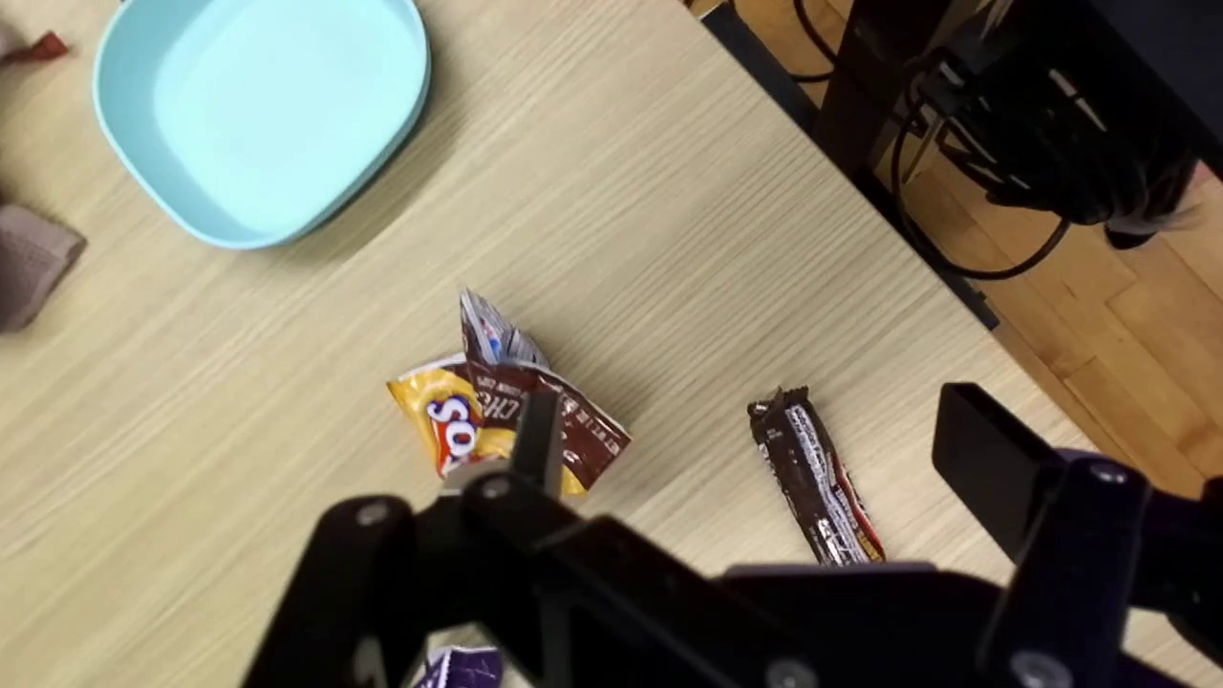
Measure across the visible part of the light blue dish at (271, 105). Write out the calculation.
True size ≈ 18.9 cm
Edge pixels: (99, 125), (416, 125)
Apparent size = 416 - 99 = 317 px
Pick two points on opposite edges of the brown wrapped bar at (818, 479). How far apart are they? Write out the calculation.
True size ≈ 3.3 cm
Edge pixels: (785, 496), (843, 468)
Apparent size = sqrt((843 - 785)^2 + (496 - 468)^2) = 64 px
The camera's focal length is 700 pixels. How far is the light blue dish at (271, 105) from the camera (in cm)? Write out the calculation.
Distance = focal length * true size / apparent size = 700 * 18.9 / 317 = 41.7 cm
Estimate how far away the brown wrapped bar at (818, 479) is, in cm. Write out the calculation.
Distance = focal length * true size / apparent size = 700 * 3.3 / 64 = 36.1 cm
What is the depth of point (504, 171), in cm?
40.3
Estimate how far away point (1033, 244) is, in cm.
99.2
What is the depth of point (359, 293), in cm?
40.9
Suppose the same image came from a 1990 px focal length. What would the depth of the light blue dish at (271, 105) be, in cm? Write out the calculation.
Distance = focal length * true size / apparent size = 1990 * 18.9 / 317 = 118.6 cm
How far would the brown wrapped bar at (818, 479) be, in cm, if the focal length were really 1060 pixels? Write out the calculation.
Distance = focal length * true size / apparent size = 1060 * 3.3 / 64 = 54.7 cm
